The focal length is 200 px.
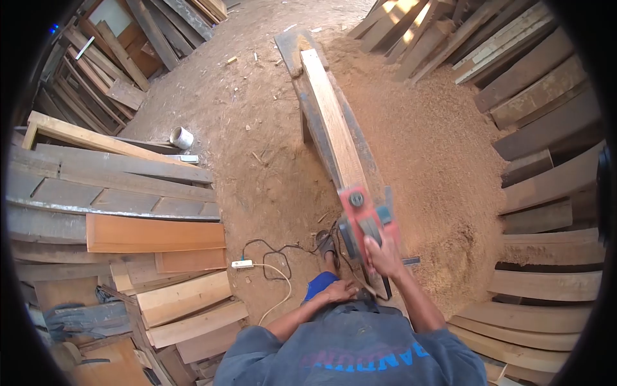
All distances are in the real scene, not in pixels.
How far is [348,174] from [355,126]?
0.253 meters

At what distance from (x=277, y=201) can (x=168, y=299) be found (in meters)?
1.025

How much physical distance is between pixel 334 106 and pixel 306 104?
0.185 metres

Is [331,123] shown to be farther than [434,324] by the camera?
Yes

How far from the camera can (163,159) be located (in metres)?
1.123

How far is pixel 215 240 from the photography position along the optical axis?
53.18 inches

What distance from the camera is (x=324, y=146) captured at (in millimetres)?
734

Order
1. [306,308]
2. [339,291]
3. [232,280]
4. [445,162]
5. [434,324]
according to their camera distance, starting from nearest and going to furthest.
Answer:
[434,324] → [306,308] → [339,291] → [445,162] → [232,280]

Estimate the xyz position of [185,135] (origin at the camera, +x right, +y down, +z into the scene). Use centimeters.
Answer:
(-112.7, -55.7, 150.1)

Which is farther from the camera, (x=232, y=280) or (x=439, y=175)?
(x=232, y=280)

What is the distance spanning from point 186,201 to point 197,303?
0.688 meters

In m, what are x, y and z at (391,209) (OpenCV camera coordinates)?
(0.313, 0.048, 0.703)

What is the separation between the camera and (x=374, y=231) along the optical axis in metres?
0.433

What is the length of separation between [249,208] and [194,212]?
0.418 metres

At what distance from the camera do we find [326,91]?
0.633 metres

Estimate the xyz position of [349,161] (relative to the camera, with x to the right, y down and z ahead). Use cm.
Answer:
(12.7, -11.0, 60.5)

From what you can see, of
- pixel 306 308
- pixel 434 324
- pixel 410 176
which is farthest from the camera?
pixel 410 176

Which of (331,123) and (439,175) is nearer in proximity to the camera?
(331,123)

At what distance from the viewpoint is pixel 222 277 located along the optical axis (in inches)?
50.61

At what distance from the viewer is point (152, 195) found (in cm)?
87.1

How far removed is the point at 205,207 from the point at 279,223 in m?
0.568

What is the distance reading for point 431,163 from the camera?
84.0cm

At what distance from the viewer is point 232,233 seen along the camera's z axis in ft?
4.651
